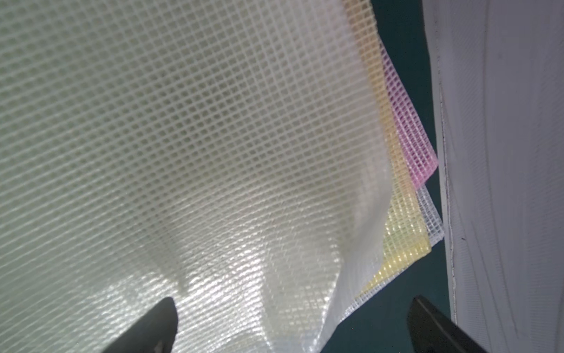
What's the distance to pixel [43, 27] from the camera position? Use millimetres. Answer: 72 mm
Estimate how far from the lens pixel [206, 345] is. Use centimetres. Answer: 12.3 cm
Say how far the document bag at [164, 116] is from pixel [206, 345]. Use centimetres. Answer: 10.9 cm
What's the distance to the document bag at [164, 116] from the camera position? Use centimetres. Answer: 8.9 cm
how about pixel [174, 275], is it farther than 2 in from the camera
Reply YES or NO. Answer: YES
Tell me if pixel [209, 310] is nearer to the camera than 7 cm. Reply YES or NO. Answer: NO
